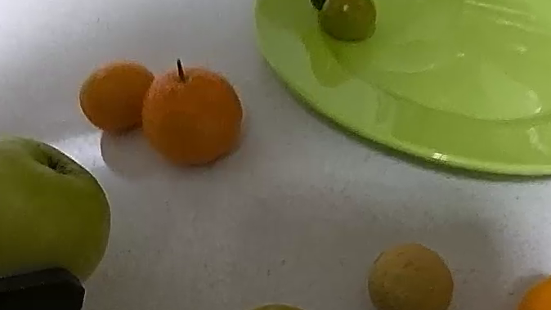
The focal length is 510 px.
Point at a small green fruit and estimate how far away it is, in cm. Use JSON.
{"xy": [347, 15], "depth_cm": 23.5}
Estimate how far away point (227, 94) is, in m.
0.19
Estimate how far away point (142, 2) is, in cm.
30.1
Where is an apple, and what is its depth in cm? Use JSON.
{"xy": [24, 206], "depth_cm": 11.2}
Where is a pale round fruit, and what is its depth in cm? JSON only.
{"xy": [411, 284], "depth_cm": 14.5}
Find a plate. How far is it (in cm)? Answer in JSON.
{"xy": [515, 74], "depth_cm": 22.9}
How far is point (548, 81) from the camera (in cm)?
22.4
